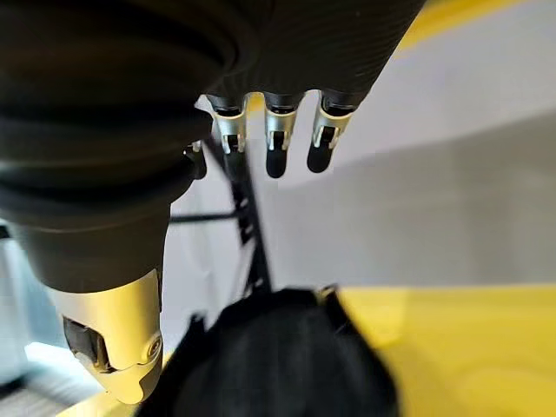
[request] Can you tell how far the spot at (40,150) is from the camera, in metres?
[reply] Roughly 0.05 metres.
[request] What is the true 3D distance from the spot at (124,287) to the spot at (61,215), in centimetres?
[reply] They're about 4 centimetres apart.
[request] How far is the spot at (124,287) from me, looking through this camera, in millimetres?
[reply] I'd estimate 87 millimetres.
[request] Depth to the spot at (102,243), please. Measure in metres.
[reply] Looks like 0.07 metres.
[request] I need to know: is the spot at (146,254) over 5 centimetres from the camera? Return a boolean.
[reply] True
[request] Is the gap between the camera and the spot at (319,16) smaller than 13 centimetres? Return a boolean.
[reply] True
